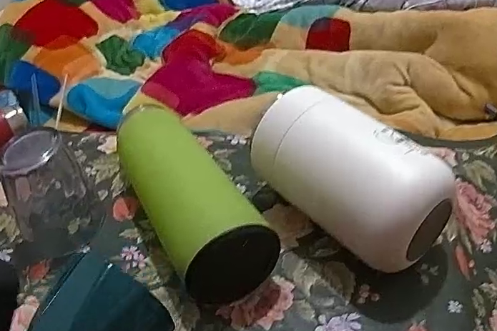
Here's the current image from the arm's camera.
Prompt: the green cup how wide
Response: The width across the green cup works out to 0.057 m.

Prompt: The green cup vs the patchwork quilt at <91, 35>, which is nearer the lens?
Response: Between the green cup and the patchwork quilt at <91, 35>, the one that comes first in depth is the green cup.

